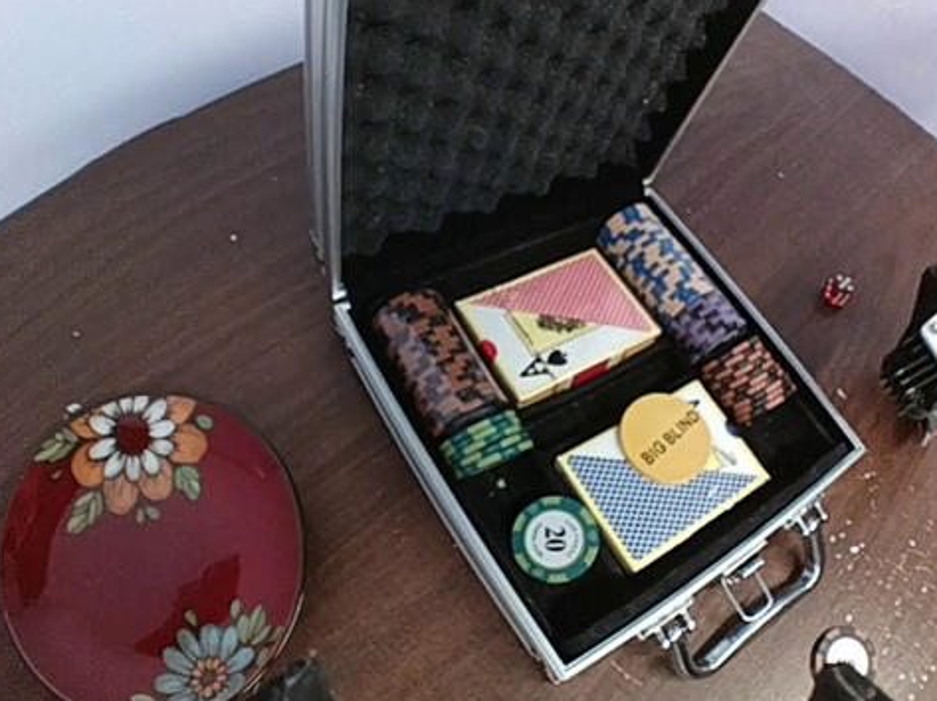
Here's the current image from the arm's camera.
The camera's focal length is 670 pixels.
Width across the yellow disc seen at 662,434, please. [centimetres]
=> 4.6 centimetres
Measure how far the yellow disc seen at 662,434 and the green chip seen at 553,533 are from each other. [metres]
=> 0.072 metres
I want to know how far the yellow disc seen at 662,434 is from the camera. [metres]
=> 0.319 metres
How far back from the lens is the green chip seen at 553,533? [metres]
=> 0.294 metres
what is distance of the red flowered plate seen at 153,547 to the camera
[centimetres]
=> 25.9 centimetres
